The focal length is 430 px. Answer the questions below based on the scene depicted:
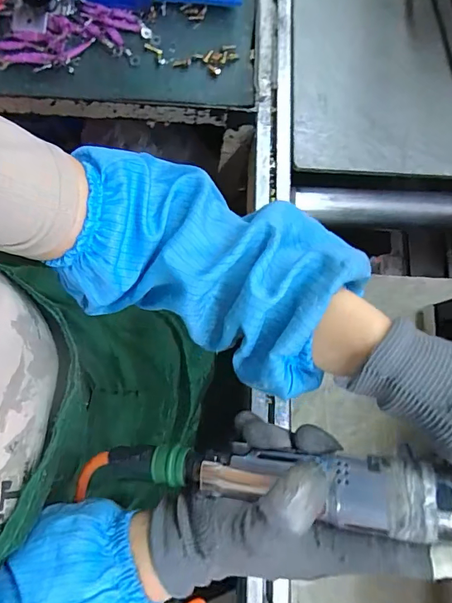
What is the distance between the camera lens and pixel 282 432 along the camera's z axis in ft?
0.970

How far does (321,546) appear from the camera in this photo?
0.265 meters

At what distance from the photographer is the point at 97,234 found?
0.885ft

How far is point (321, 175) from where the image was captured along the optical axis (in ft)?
1.748

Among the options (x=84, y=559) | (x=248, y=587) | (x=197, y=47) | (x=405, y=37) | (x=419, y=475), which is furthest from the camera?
(x=405, y=37)

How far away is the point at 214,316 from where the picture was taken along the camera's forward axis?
29.7cm

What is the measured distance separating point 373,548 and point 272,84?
493 millimetres

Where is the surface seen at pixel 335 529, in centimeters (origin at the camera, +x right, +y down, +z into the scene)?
(6.2, 13.2, 27.1)

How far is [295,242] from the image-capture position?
0.987 ft

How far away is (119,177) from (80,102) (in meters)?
0.282

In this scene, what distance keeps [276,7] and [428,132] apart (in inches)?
9.98

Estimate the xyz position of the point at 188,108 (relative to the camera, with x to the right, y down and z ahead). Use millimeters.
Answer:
(-46, -229, 493)

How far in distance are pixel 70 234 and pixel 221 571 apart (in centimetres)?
22.5

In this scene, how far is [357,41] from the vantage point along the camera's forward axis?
56.1 cm

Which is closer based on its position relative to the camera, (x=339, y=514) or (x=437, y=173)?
(x=339, y=514)

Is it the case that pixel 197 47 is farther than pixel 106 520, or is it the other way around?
pixel 197 47

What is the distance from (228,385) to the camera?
0.653 m

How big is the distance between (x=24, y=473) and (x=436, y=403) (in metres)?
0.237

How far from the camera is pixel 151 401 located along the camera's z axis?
49.5cm

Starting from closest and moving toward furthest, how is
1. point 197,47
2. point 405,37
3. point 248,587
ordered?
point 248,587, point 197,47, point 405,37

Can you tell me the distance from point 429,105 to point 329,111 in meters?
0.123

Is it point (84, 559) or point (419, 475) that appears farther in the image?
point (84, 559)

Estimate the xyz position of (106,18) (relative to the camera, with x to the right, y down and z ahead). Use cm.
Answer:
(-14.4, -34.3, 48.8)
